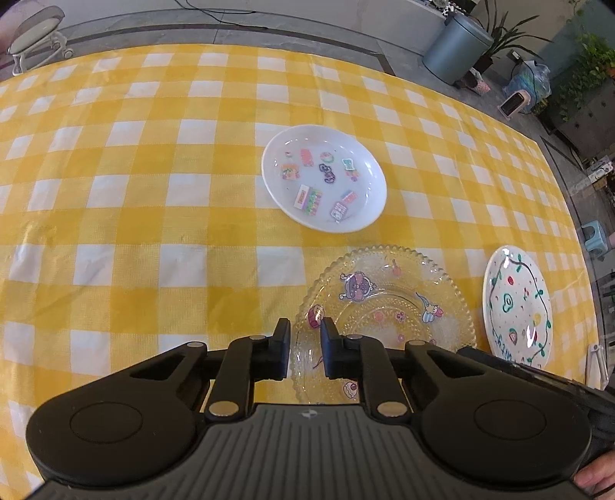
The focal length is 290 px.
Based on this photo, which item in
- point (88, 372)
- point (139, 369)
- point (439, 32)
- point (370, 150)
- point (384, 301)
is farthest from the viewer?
point (439, 32)

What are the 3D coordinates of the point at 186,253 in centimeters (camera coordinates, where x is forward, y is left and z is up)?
(16.6, 7.5, 0.2)

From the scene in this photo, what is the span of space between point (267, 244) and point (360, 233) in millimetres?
70

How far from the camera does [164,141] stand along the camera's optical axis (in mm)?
186

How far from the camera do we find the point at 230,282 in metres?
0.169

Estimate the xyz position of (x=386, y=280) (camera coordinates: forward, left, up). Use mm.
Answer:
(189, -53, -16)

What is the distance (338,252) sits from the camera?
19.7 centimetres

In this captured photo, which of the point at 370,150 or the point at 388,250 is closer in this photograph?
the point at 388,250

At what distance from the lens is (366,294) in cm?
18.3

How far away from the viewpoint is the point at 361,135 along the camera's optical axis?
24.6 centimetres

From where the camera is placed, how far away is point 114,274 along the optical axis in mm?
147

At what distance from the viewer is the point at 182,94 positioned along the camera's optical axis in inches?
8.10

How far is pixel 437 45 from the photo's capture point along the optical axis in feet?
3.576

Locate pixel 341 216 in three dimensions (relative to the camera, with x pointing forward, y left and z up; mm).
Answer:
(203, -24, 28)

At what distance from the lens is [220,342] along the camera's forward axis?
155 mm

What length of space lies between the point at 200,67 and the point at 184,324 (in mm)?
240

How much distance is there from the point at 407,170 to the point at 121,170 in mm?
242

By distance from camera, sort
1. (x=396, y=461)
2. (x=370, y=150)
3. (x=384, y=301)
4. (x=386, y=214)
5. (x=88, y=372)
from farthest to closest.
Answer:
(x=370, y=150)
(x=386, y=214)
(x=384, y=301)
(x=88, y=372)
(x=396, y=461)

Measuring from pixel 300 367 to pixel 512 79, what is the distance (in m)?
2.479

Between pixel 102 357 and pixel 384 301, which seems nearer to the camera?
pixel 102 357

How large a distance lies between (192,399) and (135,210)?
14.2 centimetres

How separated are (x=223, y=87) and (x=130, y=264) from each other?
17.6 cm

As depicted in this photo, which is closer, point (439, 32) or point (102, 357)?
point (102, 357)
